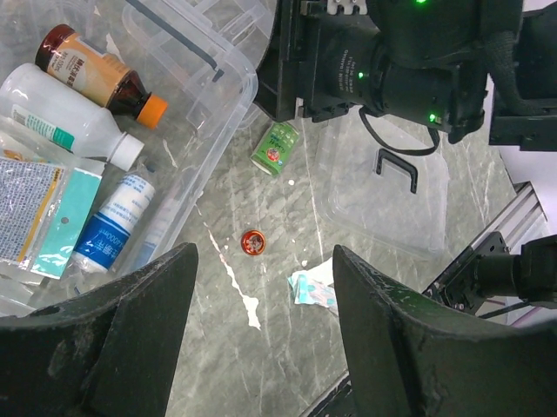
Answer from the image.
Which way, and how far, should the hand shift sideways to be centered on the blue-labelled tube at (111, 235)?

In the left-right direction, the blue-labelled tube at (111, 235) is displaced from the claw by 132 mm left.

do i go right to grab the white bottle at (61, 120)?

no

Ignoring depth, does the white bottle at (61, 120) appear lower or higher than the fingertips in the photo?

The white bottle at (61, 120) is higher in the photo.

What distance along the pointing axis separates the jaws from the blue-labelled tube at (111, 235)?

The forward offset of the blue-labelled tube at (111, 235) from the gripper's fingertips along the gripper's axis is 72 mm.

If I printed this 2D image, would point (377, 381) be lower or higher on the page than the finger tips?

Point (377, 381) is lower in the 2D image.

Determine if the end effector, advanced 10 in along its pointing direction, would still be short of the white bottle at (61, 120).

no

